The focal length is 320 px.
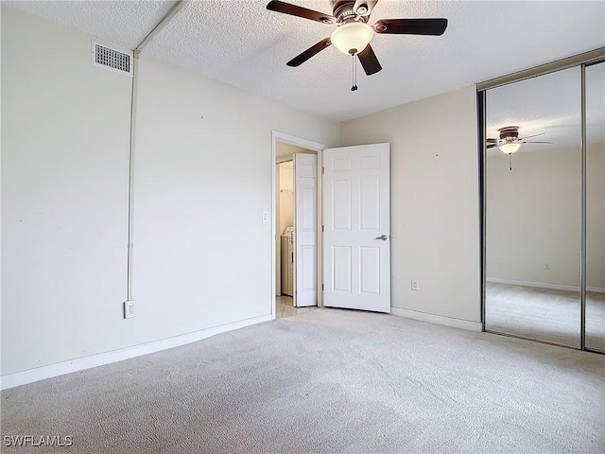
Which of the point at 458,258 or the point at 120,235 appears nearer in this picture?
the point at 120,235

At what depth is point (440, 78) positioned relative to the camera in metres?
3.08

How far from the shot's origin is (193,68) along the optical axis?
113 inches

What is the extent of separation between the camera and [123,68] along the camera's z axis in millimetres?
2500

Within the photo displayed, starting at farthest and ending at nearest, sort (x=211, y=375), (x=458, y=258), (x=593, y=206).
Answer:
(x=458, y=258) > (x=593, y=206) > (x=211, y=375)

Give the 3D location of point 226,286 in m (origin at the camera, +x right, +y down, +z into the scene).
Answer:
(-0.76, 0.59, 3.16)

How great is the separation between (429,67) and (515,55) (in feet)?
2.19

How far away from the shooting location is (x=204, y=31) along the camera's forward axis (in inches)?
91.2

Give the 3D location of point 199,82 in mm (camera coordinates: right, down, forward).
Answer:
(-966, -1358, 2975)

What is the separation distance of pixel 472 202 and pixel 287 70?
7.37 ft

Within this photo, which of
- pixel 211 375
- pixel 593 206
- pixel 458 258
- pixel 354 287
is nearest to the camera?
pixel 211 375

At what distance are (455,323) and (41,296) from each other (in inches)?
142

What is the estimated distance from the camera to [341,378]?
2.14 meters

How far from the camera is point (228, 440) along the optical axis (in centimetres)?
152

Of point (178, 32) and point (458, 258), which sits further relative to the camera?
point (458, 258)

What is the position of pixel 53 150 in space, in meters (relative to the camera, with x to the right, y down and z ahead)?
(-1.72, -0.53, 2.18)

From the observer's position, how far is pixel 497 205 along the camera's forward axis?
316 cm

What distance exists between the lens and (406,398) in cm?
189

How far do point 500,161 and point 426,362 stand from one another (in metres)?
2.10

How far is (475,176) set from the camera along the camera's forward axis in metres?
3.21

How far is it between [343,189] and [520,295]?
2220 mm

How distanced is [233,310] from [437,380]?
1.96m

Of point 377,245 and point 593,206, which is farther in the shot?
point 377,245
